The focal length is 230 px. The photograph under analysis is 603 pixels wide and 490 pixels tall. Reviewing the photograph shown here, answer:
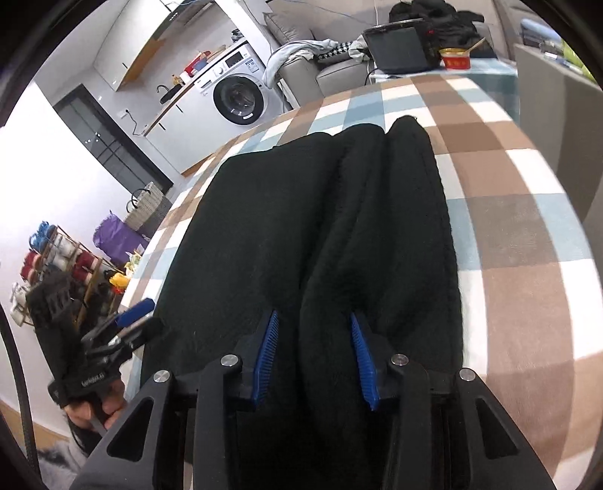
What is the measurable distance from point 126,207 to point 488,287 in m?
2.425

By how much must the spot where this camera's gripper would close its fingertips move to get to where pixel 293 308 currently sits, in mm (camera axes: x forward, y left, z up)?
(15, 12, 6)

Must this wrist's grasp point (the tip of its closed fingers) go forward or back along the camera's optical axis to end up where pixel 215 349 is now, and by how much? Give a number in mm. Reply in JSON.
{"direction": "forward", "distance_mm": 29}

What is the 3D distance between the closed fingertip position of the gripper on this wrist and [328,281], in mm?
26

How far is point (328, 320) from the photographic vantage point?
12.3cm

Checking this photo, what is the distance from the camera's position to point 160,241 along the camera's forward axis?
0.414 m

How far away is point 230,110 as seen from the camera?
1.747m

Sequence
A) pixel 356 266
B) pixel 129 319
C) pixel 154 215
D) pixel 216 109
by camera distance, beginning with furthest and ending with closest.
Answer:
pixel 216 109 → pixel 154 215 → pixel 129 319 → pixel 356 266

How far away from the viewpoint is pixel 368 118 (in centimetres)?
28.9

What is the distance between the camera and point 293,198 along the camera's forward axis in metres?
0.185

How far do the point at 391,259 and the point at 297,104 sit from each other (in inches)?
76.36

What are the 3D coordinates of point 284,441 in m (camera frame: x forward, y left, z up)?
(0.093, 0.014, -0.095)

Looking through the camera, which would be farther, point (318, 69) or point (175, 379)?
point (318, 69)

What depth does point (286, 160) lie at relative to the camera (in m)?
0.218

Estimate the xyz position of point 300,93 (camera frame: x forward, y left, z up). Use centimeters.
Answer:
(133.0, 7.3, 119.3)

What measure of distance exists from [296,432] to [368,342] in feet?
0.214

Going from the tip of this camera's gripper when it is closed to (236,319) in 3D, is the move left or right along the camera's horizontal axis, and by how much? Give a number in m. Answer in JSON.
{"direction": "left", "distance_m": 0.056}

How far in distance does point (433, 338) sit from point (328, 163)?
6.33 inches

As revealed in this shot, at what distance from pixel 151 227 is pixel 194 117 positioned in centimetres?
143.9

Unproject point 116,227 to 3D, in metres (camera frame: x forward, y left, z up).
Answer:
(1.309, 1.517, 0.261)

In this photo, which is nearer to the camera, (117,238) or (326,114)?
(326,114)

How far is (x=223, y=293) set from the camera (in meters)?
0.182

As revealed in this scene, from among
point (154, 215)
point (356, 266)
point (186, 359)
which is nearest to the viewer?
point (356, 266)

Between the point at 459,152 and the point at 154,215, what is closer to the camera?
the point at 459,152

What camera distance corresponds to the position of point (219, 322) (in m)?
0.170

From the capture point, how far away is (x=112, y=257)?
128.6 centimetres

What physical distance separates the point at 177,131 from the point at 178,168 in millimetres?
700
